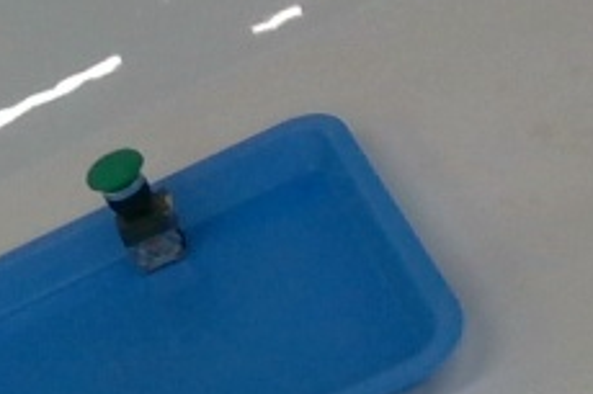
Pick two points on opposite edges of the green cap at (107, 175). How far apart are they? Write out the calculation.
Actual size ≈ 3.7 cm
Edges: (88, 185), (143, 158)
Size in the image = √((143 − 88)² + (185 − 158)²) = 61 px
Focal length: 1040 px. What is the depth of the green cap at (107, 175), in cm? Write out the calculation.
Depth = focal length × actual size / size in the image = 1040 × 3.7 / 61 = 63.1 cm
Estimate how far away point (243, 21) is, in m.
0.838
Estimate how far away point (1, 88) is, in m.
0.837
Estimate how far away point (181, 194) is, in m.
0.681
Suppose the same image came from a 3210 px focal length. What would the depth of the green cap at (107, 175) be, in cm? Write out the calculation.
Depth = focal length × actual size / size in the image = 3210 × 3.7 / 61 = 194.7 cm
